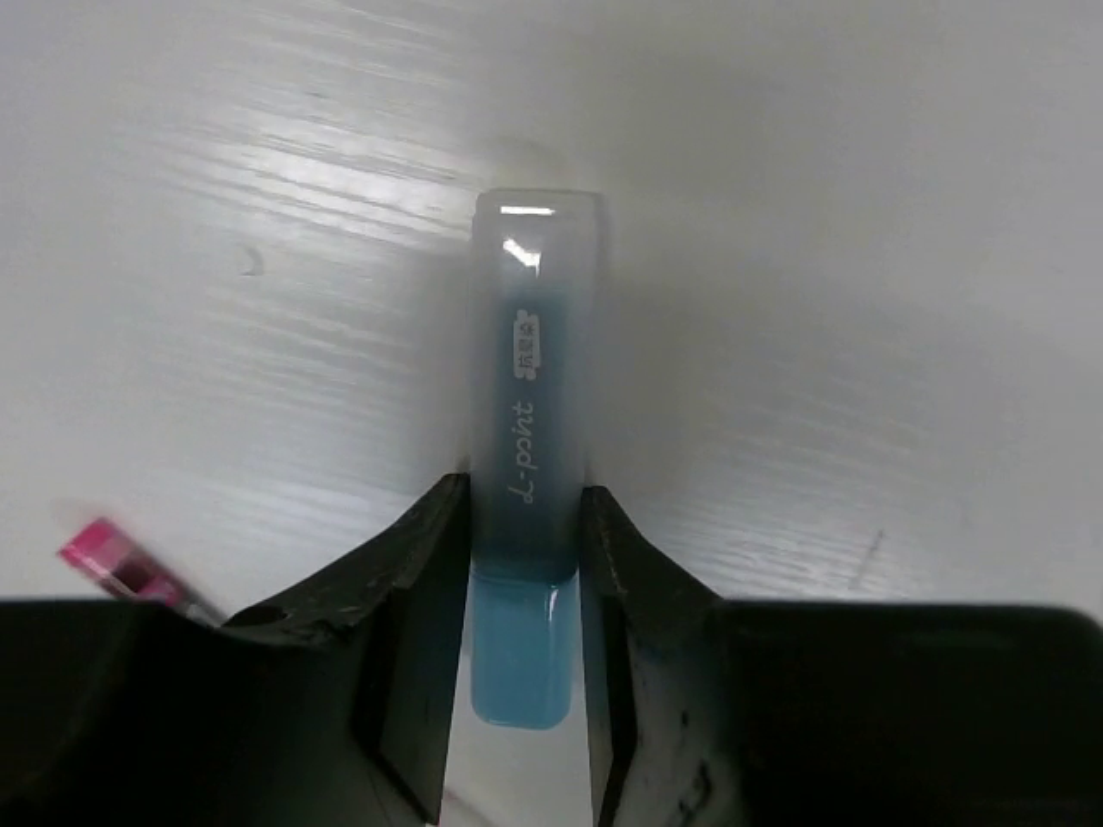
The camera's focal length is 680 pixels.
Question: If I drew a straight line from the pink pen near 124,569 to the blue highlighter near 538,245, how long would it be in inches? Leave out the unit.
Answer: 4.7

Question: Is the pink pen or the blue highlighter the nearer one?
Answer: blue highlighter

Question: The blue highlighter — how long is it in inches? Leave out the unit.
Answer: 4.5

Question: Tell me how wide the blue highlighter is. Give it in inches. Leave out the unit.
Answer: 0.9

